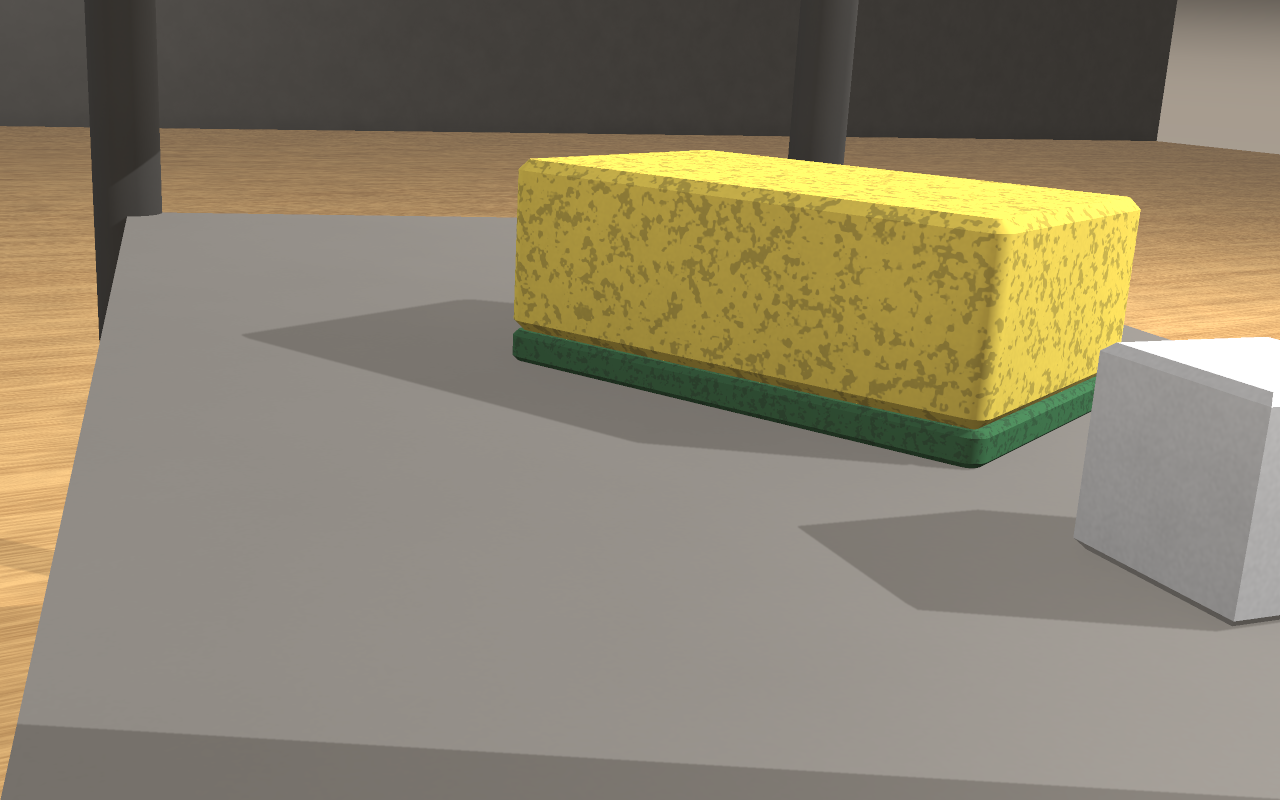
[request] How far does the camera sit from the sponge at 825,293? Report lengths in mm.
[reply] roughly 222 mm
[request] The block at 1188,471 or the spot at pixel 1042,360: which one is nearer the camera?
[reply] the block at 1188,471
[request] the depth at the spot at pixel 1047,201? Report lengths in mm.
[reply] roughly 235 mm
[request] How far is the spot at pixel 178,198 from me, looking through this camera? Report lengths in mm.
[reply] roughly 2048 mm
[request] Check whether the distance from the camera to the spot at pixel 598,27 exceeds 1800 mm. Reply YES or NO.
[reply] YES
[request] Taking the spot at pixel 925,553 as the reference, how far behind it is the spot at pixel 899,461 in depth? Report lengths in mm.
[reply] roughly 39 mm
